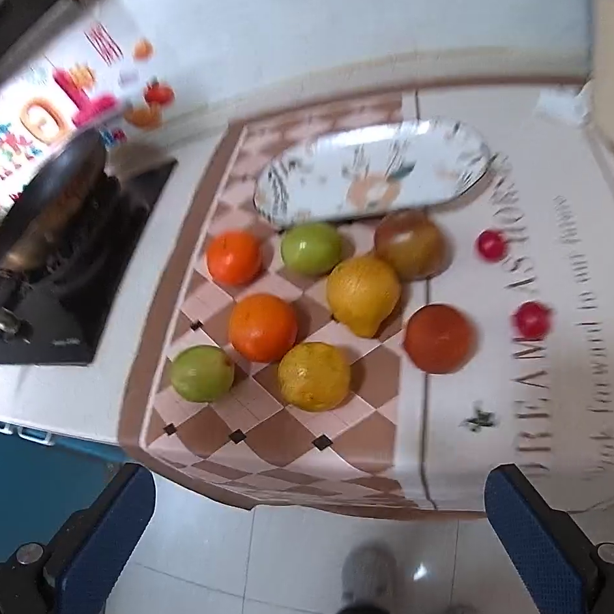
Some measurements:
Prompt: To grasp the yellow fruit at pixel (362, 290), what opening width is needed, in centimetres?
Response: 6.0

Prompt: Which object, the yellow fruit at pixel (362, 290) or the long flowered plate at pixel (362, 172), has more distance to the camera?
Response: long flowered plate

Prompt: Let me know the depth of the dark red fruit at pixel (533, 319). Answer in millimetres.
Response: 288

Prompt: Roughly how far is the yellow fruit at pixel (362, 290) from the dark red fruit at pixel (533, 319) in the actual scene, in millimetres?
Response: 142

